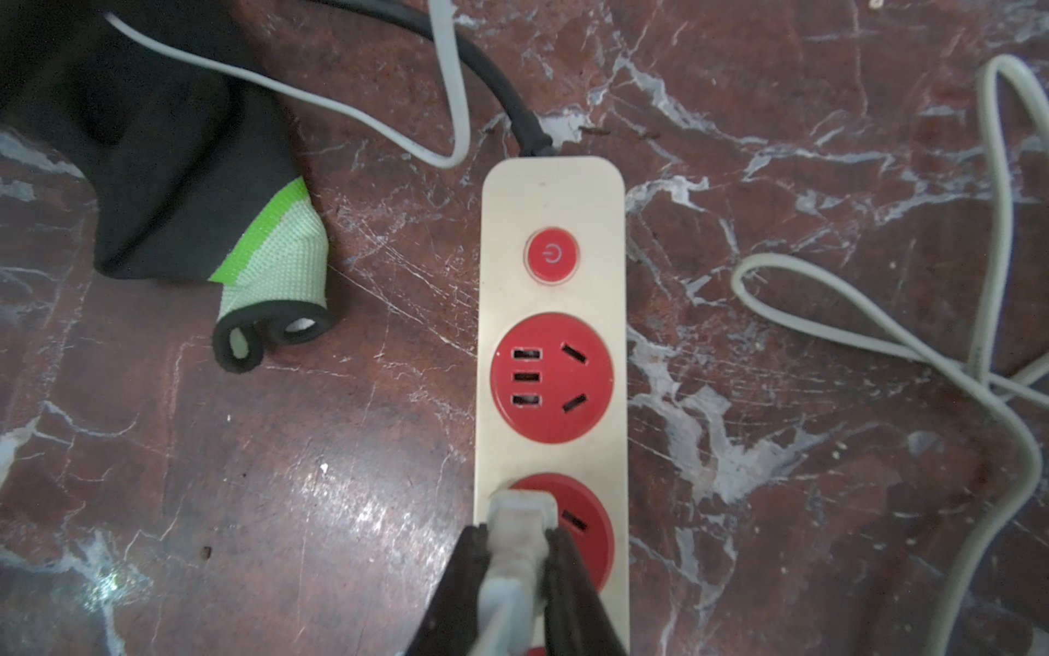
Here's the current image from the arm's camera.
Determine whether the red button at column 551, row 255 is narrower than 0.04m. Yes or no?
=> Yes
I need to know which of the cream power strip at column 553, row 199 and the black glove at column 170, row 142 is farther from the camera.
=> The black glove
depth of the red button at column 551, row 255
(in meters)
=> 0.116m
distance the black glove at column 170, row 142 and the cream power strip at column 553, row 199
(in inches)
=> 5.8in
